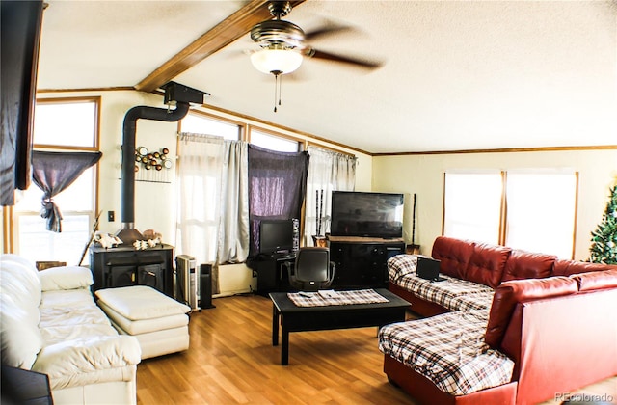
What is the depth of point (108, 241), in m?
4.33
